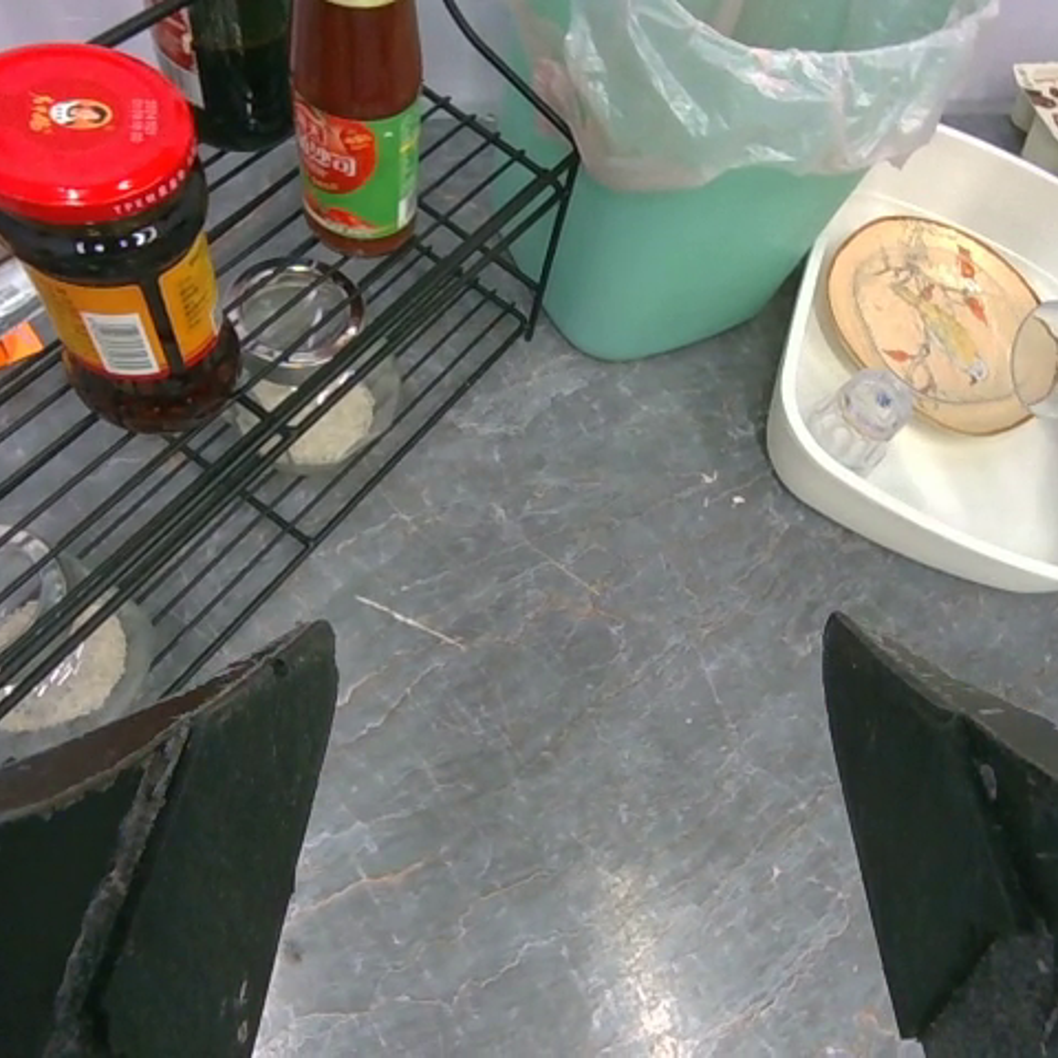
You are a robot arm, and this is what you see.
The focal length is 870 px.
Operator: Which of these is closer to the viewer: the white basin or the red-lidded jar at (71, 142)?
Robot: red-lidded jar
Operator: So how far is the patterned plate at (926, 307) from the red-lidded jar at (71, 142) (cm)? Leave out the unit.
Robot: 60.5
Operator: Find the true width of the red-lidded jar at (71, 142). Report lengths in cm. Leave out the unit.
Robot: 6.1
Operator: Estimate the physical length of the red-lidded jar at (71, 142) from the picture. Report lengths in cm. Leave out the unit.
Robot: 13.8
